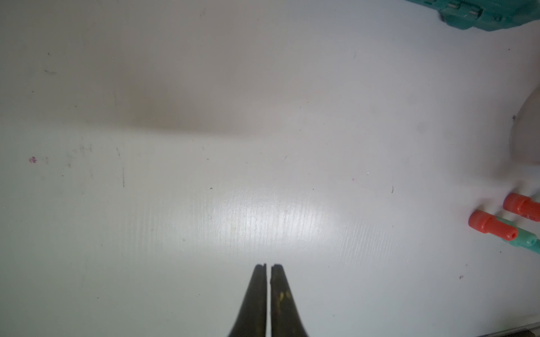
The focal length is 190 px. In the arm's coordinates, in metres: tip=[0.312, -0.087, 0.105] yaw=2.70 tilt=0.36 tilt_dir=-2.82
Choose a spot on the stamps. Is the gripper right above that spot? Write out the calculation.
Stamps: pixel (491, 226)
Spot straight below the gripper: (244, 202)
Error right in the image ≈ 0.333 m
Error up in the image ≈ -0.061 m
Image right, in the arm's axes = (cos(yaw), sin(yaw)) = (cos(2.70), sin(2.70)) = (-0.904, 0.427)
Image up, in the arm's axes = (-sin(yaw), cos(yaw)) = (-0.427, -0.904)
Move = error right * image right + error up * image up = 0.333 * (-0.904, 0.427) + (-0.061) * (-0.427, -0.904) = (-0.275, 0.197) m
New position = tip + move = (0.312, -0.087) + (-0.275, 0.197) = (0.037, 0.110) m
Length of the move = sqrt((-0.275)^2 + 0.197^2) = 0.338 m
Lined up (within 0.02 m)? 0.338 >= 0.02, so no
